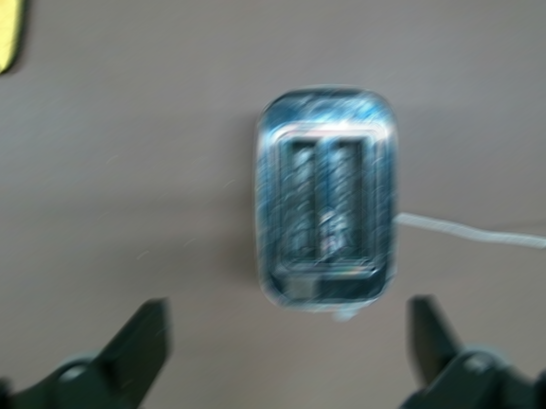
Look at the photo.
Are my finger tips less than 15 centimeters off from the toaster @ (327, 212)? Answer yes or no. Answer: No.
